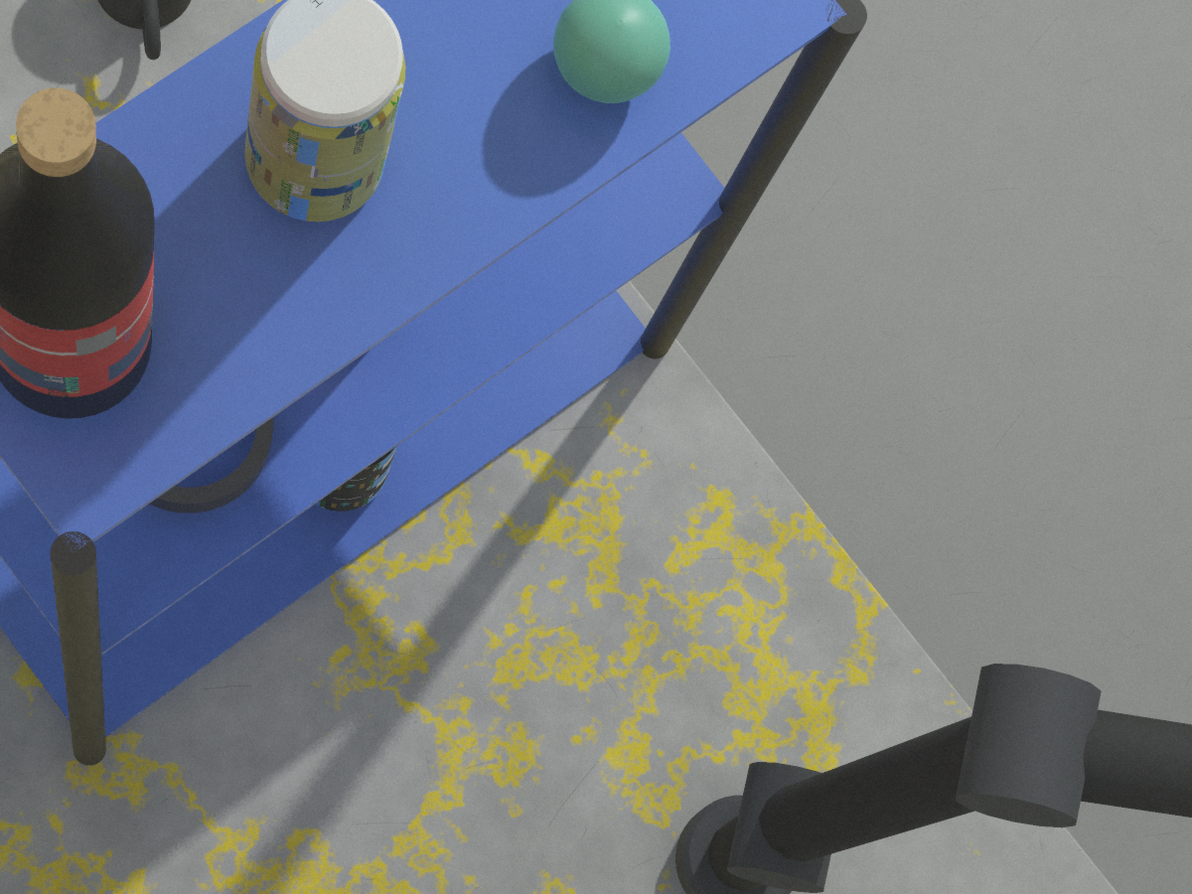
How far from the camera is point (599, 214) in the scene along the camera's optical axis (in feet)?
6.14

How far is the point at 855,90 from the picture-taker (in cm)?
291.2

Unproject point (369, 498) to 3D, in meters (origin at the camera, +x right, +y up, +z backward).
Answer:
(-0.150, -0.034, -2.098)

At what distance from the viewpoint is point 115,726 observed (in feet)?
6.76

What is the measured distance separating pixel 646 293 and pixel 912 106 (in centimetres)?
31.2

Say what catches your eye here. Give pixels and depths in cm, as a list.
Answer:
- bottle (73, 262): 129.1 cm
- ball (611, 48): 151.5 cm

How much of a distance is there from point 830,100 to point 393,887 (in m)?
1.09

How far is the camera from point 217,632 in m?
2.08

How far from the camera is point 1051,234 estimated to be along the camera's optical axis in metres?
2.90

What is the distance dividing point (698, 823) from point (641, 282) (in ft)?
2.83

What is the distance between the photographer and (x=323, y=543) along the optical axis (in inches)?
83.01

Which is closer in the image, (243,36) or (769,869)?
(243,36)

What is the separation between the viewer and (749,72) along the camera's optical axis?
1580mm

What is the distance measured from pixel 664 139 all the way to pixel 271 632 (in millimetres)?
646

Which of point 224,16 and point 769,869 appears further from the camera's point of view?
point 224,16

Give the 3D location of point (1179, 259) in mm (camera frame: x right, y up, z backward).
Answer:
(535, 172, -2917)

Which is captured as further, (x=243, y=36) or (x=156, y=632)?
(x=156, y=632)

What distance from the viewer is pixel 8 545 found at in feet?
5.82
